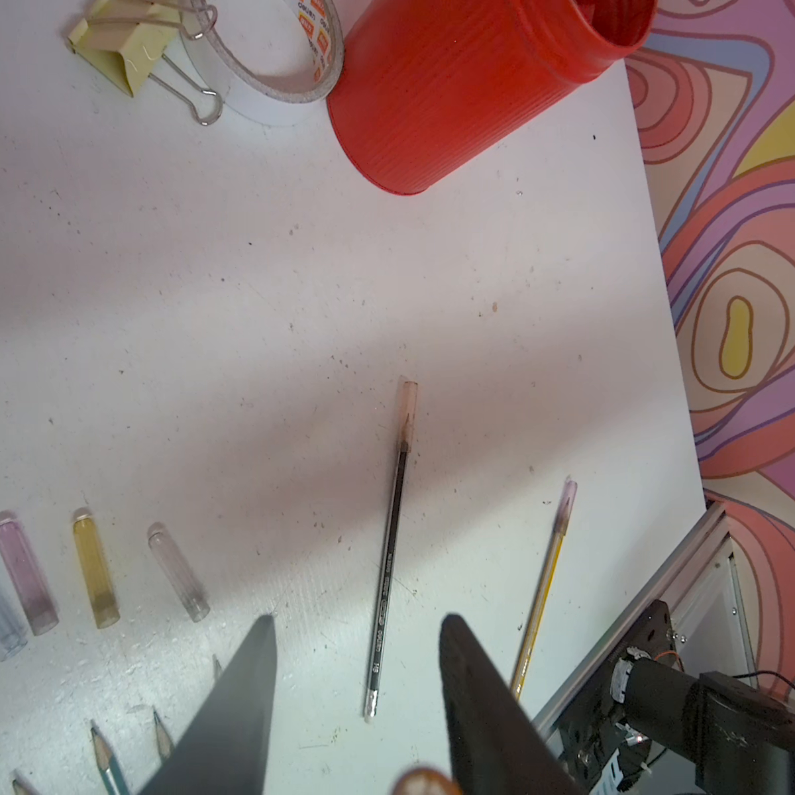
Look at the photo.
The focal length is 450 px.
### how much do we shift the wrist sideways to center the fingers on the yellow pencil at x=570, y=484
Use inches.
Best guess: 7.8 in right.

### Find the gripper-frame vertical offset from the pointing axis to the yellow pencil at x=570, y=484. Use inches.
Go 6.8 in down.

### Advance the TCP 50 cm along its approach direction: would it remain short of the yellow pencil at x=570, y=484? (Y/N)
N

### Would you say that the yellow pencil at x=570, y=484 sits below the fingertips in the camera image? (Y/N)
N.

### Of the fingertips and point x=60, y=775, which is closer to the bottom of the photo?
Point x=60, y=775 is nearer the bottom of the photo than the fingertips.

